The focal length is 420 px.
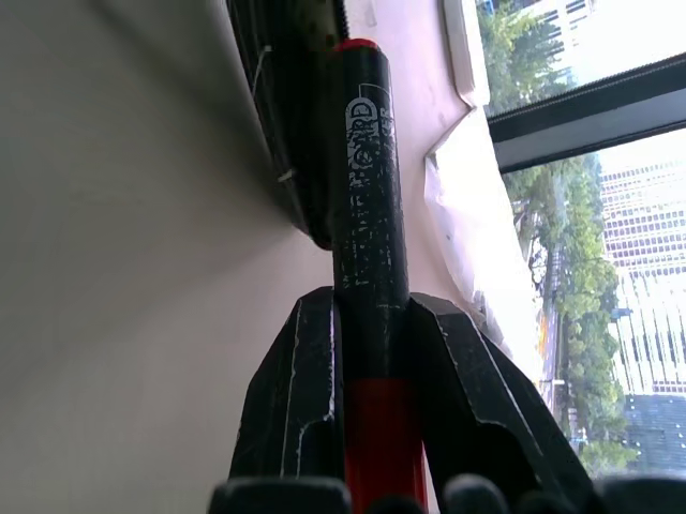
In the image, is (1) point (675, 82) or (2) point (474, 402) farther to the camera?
(1) point (675, 82)

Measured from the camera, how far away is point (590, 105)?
918 millimetres

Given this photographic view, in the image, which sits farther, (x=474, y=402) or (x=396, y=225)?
(x=396, y=225)

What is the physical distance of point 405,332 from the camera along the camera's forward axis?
87mm

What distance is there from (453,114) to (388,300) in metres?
0.529

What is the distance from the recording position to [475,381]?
0.207ft

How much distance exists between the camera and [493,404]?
0.060 m

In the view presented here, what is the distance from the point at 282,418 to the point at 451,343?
3.0 centimetres

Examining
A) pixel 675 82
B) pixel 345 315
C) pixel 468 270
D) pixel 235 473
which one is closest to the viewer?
pixel 235 473

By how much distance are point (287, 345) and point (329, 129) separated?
6.0 centimetres

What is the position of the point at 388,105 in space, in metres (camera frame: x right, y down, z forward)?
(0.013, -0.039, 0.108)

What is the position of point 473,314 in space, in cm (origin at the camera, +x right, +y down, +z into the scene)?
(16.2, 6.8, 50.2)

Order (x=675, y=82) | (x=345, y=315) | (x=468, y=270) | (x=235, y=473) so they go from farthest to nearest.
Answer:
(x=675, y=82) → (x=468, y=270) → (x=345, y=315) → (x=235, y=473)

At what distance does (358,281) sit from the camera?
91 millimetres

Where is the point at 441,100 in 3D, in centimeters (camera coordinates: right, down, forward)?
(12.9, -19.6, 52.4)

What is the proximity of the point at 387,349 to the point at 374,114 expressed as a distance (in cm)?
5.8

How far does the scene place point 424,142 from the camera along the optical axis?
0.446 meters

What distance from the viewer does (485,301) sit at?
479 mm

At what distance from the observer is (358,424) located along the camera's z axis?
0.080 m

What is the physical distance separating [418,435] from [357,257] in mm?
38

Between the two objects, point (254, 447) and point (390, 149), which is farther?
point (390, 149)

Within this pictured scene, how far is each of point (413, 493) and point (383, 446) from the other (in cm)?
1.0

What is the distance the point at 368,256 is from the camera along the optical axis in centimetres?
9.3
